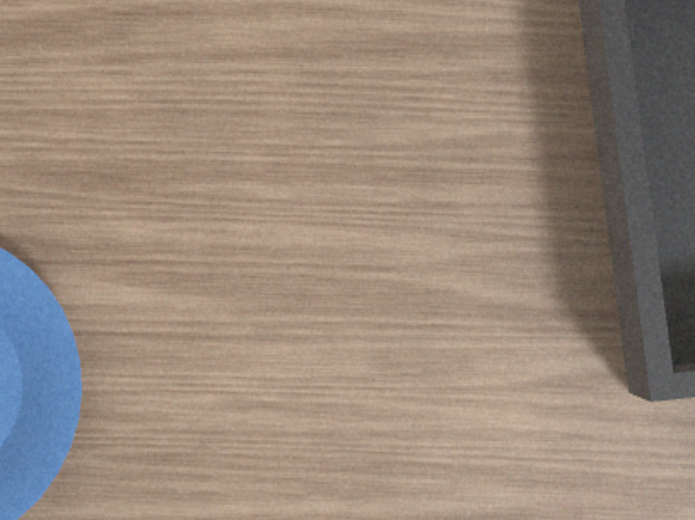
**Depth reading at the spot at (x=350, y=478)? Tell me briefly.**
I'd estimate 57.8 centimetres.

**How far into the scene is the spot at (x=634, y=288), counting from the camera? Tell me briefly.**
Looks like 50.1 centimetres.

**How far is the spot at (x=9, y=348) to the spot at (x=634, y=288)? Tell me briefly.**
Roughly 28.7 centimetres in a straight line.

**Would the spot at (x=217, y=314) be more than 90 centimetres from the camera in this shot? Reply YES or NO.**
NO

